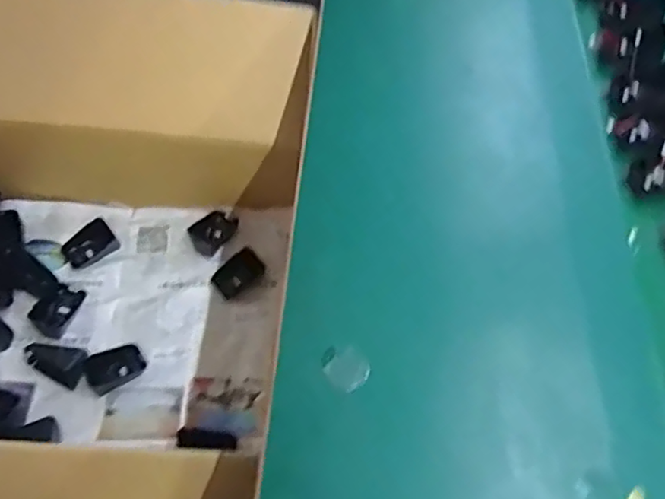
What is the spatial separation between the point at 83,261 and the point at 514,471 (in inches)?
23.98

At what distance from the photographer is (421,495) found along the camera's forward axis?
0.388 m

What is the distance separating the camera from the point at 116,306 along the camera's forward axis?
74.7 cm

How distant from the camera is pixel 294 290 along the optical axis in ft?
1.500

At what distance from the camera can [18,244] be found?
75.3 centimetres

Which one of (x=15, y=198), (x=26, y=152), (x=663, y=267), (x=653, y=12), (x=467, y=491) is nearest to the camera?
(x=467, y=491)

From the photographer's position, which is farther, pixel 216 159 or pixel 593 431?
pixel 216 159

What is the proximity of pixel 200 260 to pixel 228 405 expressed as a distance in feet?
0.664

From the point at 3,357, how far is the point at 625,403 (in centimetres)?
68.2

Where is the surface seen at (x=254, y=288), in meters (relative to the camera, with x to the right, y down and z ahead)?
(-0.102, 0.052, 0.745)

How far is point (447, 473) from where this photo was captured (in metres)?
0.394

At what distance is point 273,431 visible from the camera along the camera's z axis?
406 millimetres

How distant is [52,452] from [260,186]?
1.296ft

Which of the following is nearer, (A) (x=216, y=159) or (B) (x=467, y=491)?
(B) (x=467, y=491)

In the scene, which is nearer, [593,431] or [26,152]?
[593,431]

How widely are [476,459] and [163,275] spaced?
509 mm

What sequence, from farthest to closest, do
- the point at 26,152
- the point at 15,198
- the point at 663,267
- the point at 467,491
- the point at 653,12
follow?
1. the point at 15,198
2. the point at 26,152
3. the point at 653,12
4. the point at 663,267
5. the point at 467,491

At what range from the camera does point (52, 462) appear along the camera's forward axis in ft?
1.635

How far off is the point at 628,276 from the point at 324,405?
0.292 meters

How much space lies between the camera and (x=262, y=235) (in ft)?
2.488

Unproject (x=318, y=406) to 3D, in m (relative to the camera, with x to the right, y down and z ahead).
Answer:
(-0.011, 0.116, 0.414)

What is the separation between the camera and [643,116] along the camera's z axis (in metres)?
0.548

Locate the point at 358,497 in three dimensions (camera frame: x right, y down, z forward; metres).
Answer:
(0.018, 0.172, 0.388)
